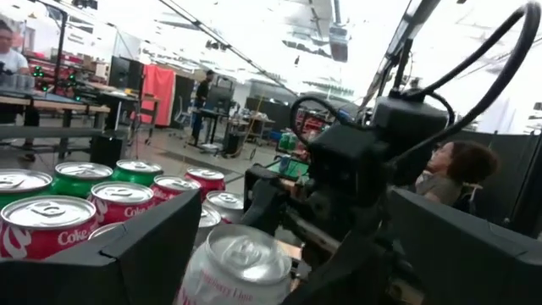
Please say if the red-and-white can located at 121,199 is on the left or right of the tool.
Left.
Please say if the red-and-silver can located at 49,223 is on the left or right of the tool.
Left.
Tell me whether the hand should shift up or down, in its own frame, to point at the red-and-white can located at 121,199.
Down.
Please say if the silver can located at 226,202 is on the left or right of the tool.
Left.
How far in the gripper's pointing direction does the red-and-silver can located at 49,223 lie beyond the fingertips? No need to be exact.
0.06 m.
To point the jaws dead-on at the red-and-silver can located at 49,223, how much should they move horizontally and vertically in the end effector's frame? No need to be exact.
0.16 m to the left, 0.05 m down.
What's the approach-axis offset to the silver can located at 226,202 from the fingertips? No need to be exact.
0.17 m.
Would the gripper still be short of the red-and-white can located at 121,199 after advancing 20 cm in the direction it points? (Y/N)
N.
